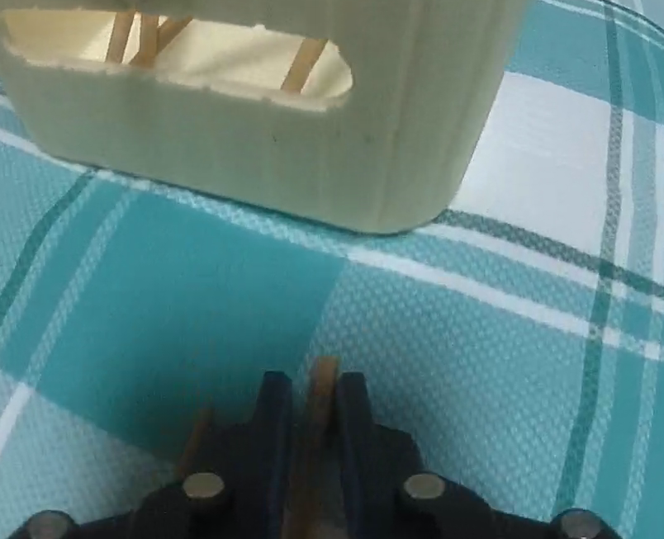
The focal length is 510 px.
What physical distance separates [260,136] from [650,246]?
133mm

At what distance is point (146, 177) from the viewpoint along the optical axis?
14.9 centimetres

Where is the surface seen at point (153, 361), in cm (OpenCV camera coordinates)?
(-4.7, 2.5, 12.7)

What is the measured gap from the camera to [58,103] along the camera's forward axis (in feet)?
0.420

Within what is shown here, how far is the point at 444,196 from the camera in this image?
5.57 inches

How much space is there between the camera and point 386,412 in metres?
0.124

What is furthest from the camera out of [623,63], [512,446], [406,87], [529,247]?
[623,63]

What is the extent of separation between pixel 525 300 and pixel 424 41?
0.084 meters

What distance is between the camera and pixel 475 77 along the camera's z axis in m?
0.098

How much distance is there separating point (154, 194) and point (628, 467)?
0.163 m

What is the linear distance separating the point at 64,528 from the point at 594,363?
0.445 ft

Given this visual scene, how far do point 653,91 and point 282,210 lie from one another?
17.8 cm

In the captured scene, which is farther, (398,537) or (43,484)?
(43,484)

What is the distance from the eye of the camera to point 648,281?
0.144 metres

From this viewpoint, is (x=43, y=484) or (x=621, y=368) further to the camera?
(x=621, y=368)

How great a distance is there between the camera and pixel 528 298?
140 mm

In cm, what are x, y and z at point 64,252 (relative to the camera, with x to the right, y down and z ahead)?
(-8.2, -0.5, 14.0)

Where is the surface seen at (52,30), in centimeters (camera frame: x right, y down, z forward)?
(-7.3, -6.3, 10.8)

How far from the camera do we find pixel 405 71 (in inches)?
3.63

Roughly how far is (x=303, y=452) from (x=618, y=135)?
162mm

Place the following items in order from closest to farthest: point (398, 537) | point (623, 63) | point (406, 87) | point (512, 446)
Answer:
point (398, 537) < point (406, 87) < point (512, 446) < point (623, 63)

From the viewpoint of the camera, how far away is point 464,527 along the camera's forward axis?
0.067 m

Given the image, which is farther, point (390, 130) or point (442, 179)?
point (442, 179)
